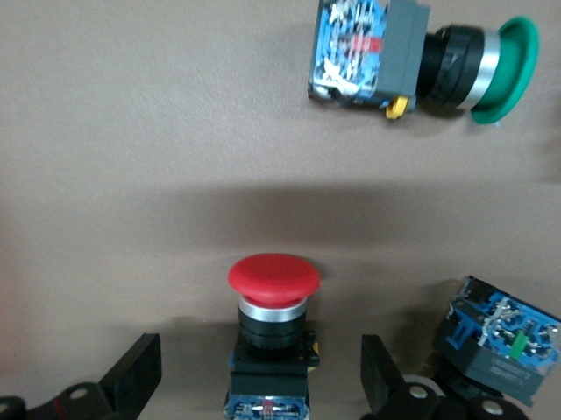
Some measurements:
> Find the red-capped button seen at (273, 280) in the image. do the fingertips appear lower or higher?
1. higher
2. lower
2
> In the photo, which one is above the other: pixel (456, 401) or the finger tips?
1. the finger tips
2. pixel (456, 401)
1
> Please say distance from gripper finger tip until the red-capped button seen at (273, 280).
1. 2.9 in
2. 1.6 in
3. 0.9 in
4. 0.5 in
2
